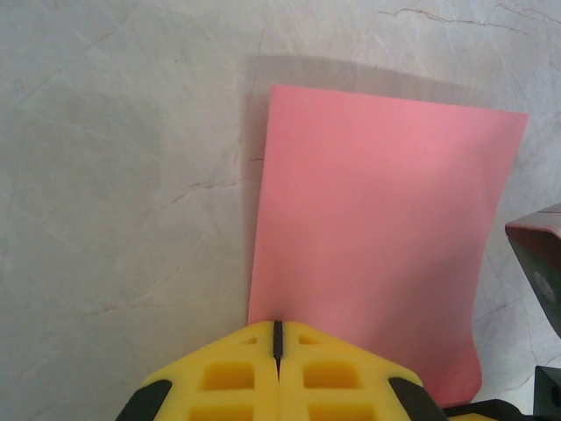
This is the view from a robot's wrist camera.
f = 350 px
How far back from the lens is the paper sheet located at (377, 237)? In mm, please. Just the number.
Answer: 104
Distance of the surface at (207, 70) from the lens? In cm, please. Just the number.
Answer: 7.6
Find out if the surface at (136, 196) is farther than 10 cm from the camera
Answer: no
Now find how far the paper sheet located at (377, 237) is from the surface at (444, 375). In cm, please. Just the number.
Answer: 7.3
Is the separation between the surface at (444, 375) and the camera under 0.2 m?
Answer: yes
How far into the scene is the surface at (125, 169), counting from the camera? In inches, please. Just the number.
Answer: 2.8
